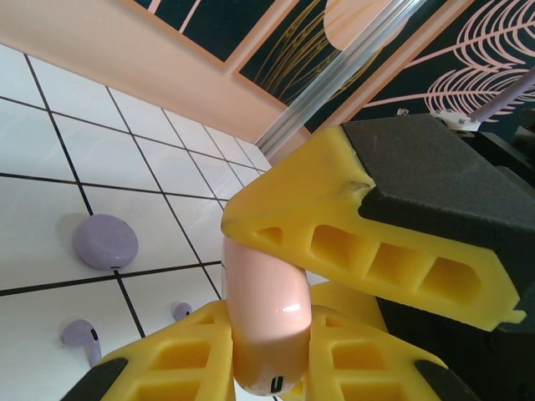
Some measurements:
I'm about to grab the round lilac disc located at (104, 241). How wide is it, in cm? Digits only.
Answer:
4.8
